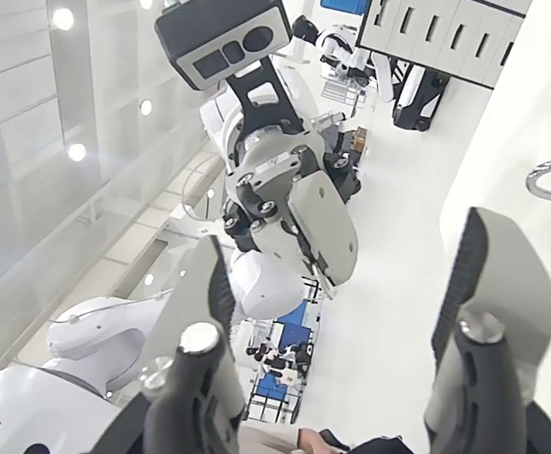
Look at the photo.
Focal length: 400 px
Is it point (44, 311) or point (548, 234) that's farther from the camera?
Point (44, 311).

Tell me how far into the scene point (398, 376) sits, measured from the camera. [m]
Roughly 2.49 m.

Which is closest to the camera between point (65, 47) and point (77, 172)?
Point (65, 47).

